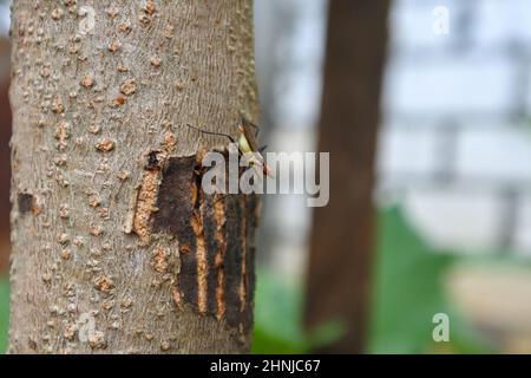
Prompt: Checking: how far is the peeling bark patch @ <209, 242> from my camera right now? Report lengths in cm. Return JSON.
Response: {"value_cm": 23.0}

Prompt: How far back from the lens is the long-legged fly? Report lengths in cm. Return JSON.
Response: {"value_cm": 23.3}

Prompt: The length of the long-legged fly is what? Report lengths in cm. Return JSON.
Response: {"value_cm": 1.9}

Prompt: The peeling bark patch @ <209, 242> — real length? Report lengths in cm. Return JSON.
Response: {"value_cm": 3.6}

